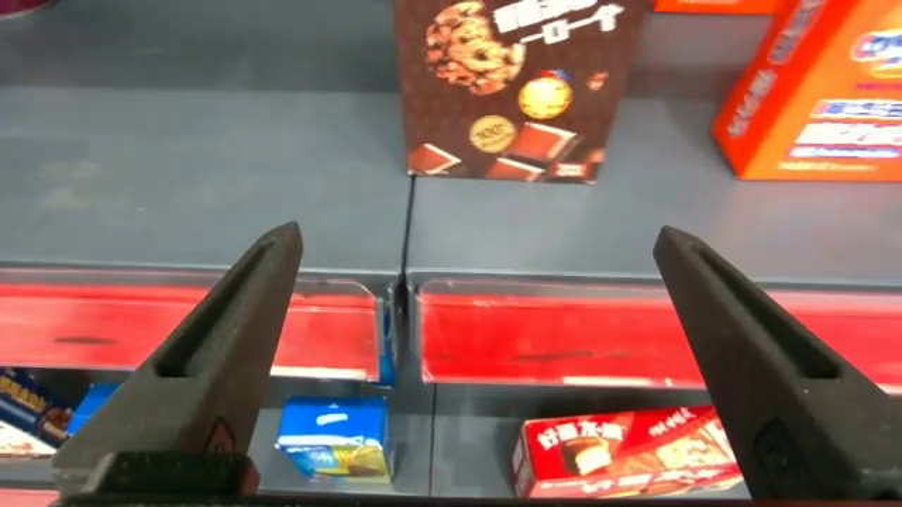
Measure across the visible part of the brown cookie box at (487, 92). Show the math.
Physical span ≈ 9.3 cm
Opposite edges: (402, 92), (622, 92)
Span in the image = 622 - 402 = 220 px
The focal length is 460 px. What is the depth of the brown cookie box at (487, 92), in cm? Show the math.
Depth = focal length × physical span / span in the image = 460 × 9.3 / 220 = 19.4 cm
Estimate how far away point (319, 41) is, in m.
0.317
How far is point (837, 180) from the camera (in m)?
0.232
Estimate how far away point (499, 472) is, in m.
0.538
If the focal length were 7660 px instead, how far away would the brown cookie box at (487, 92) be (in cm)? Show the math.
Depth = focal length × physical span / span in the image = 7660 × 9.3 / 220 = 323.8 cm
